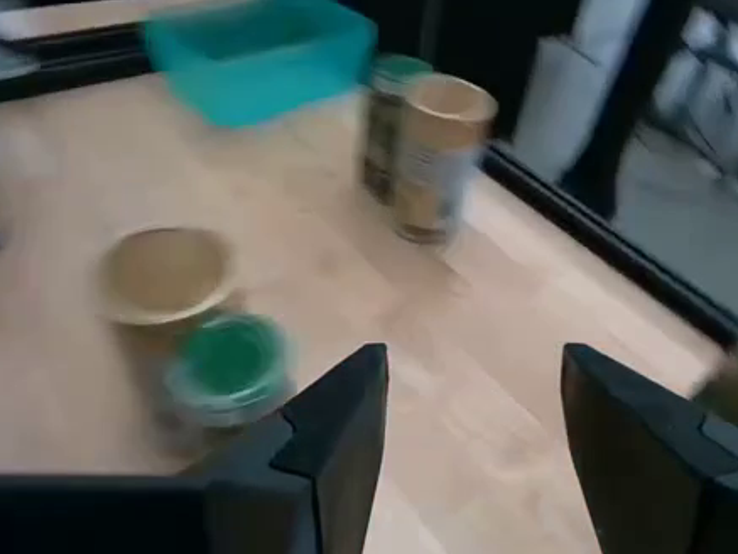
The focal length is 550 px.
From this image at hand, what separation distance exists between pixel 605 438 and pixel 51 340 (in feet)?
1.124

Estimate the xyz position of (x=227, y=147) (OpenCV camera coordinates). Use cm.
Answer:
(-12.3, -11.4, 49.3)

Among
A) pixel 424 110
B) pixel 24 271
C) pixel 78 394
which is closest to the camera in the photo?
pixel 78 394

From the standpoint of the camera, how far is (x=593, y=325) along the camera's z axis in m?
0.379

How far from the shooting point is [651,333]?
37.7 centimetres

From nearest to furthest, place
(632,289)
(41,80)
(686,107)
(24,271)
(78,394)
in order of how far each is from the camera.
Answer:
(78,394), (24,271), (632,289), (41,80), (686,107)

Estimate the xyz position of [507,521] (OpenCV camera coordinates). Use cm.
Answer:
(7.3, 12.8, 28.2)

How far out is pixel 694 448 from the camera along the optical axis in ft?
0.203

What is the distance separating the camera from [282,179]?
18.45 inches

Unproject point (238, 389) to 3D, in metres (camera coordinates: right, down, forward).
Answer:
(-0.047, 0.041, 0.206)

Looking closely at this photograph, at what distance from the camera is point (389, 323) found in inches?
14.52

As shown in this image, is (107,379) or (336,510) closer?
(336,510)

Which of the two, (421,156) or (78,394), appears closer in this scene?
(78,394)

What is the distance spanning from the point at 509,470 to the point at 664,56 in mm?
1553

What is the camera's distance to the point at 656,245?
177.0cm

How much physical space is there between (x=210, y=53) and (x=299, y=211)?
251mm

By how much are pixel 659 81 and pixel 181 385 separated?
170.5 cm

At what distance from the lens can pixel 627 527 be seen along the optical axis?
0.076m

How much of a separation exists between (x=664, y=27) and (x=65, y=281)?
1578 mm

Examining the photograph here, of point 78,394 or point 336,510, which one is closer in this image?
point 336,510

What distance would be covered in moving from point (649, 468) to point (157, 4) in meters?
0.772

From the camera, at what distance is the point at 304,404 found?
78 millimetres

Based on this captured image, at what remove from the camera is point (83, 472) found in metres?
0.298
